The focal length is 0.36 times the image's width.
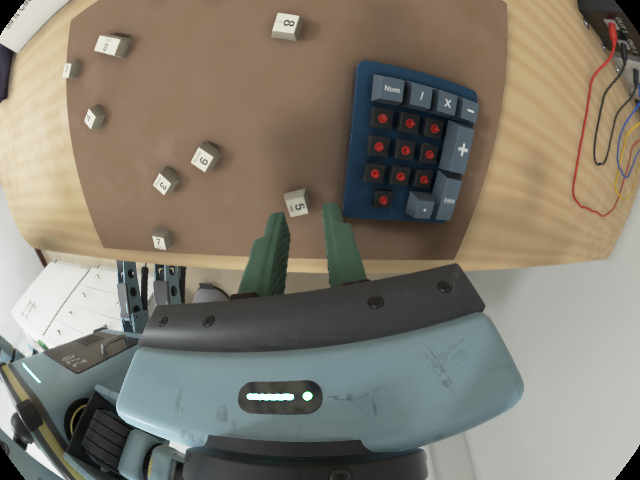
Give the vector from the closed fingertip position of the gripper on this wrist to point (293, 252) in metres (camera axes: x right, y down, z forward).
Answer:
(-0.015, 0.024, 0.056)

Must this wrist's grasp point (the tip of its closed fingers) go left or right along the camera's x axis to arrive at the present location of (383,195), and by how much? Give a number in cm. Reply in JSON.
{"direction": "right", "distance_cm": 5.5}

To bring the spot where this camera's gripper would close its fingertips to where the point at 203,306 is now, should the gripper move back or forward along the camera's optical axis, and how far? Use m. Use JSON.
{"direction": "back", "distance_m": 0.084}

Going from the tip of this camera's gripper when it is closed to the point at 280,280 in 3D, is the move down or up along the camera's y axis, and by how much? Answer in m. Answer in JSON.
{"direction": "down", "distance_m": 0.033}

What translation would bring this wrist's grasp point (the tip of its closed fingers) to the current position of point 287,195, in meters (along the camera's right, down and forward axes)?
(-0.015, -0.021, 0.020)

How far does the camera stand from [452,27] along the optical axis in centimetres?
9.9

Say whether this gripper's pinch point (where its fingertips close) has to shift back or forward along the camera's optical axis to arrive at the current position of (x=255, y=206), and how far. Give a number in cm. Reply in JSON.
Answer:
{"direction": "forward", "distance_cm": 2.9}

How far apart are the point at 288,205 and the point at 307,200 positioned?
0.61 inches

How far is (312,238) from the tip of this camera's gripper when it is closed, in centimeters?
5.0

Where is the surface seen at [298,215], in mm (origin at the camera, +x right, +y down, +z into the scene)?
(-16, -19, 174)

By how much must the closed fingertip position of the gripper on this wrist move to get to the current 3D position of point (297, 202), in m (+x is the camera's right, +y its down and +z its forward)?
(-0.007, -0.015, 0.016)

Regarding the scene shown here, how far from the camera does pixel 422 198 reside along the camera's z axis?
0.149 meters

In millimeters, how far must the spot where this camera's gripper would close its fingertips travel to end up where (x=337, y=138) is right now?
64

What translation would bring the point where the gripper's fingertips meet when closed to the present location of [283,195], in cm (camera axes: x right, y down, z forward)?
(-1.9, -2.2, 2.5)

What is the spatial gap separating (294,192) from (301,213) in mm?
17

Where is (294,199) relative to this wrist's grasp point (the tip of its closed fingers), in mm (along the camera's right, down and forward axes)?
(-9, -17, 14)

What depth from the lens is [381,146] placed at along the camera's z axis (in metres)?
0.134

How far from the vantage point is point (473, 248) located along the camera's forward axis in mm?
226

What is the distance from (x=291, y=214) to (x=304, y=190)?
2.1 centimetres

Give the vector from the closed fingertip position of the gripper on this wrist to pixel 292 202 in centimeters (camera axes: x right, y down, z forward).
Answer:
(-1.1, -1.5, 1.5)
